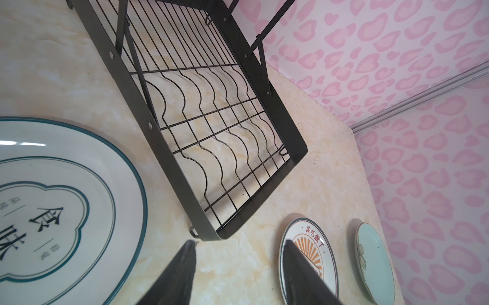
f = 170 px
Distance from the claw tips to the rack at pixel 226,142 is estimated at twenty-three centimetres.
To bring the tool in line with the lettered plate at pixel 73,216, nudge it left.
